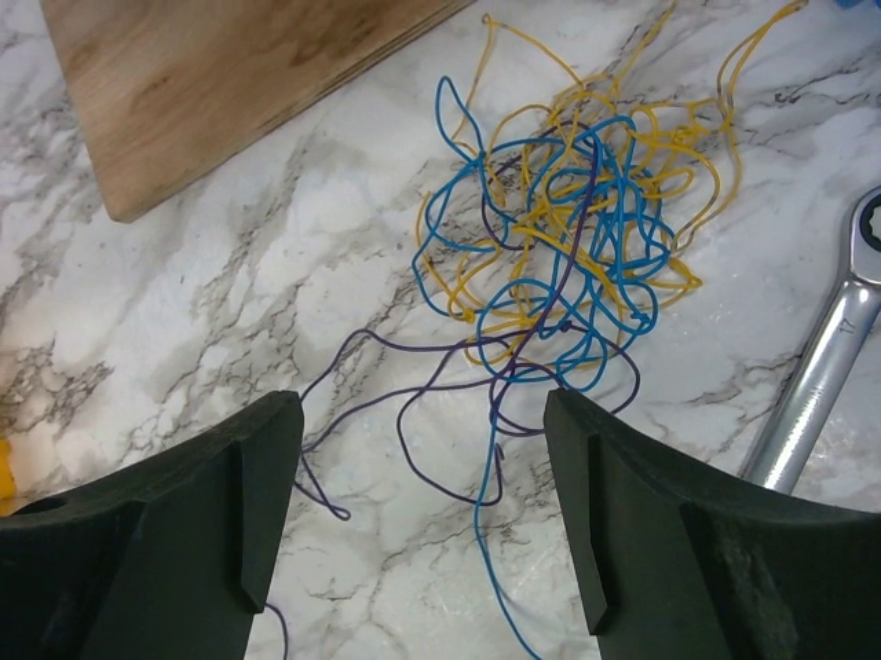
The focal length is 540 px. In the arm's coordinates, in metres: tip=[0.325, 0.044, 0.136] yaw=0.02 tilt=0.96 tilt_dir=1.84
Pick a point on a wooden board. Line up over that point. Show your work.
Wooden board: pixel (179, 81)
Going straight down, the gripper lands at: (516, 384)
Offset right in the picture ≈ -0.193 m
Offset up in the picture ≈ 0.178 m
Picture right, in the arm's axes = (cos(yaw), sin(yaw)) = (cos(0.02), sin(0.02)) = (1.000, 0.020)
Picture up, in the arm's axes = (-sin(yaw), cos(yaw)) = (-0.020, 1.000)
Move = offset right * picture right + offset up * picture up = -0.193 * (1.000, 0.020) + 0.178 * (-0.020, 1.000) = (-0.197, 0.174) m
New position = tip + move = (0.325, 0.044) + (-0.197, 0.174) = (0.128, 0.218) m
Distance to move = sqrt((-0.197)^2 + 0.174^2) = 0.263 m
Already lined up (within 0.02 m)? 0.263 >= 0.02, so no
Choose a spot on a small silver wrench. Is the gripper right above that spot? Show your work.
Small silver wrench: pixel (775, 461)
Going straight down, the gripper lands at: (516, 384)
Offset right in the picture ≈ 0.109 m
Offset up in the picture ≈ -0.032 m
Picture right, in the arm's axes = (cos(yaw), sin(yaw)) = (cos(0.02), sin(0.02)) = (1.000, 0.020)
Picture up, in the arm's axes = (-sin(yaw), cos(yaw)) = (-0.020, 1.000)
Move = offset right * picture right + offset up * picture up = 0.109 * (1.000, 0.020) + (-0.032) * (-0.020, 1.000) = (0.110, -0.030) m
New position = tip + move = (0.325, 0.044) + (0.110, -0.030) = (0.435, 0.014) m
Distance to move = sqrt(0.110^2 + (-0.030)^2) = 0.114 m
Lined up (within 0.02 m)? 0.114 >= 0.02, so no
